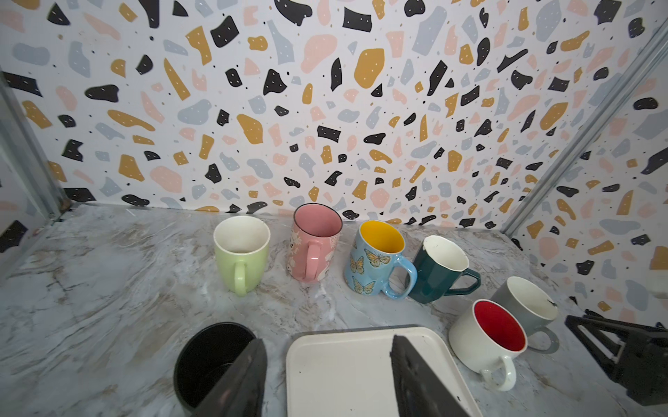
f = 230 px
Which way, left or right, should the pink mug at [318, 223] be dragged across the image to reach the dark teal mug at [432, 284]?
right

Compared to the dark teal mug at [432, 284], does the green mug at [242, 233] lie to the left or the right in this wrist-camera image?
left

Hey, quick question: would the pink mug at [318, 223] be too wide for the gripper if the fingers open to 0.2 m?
no

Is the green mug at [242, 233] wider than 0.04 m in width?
yes

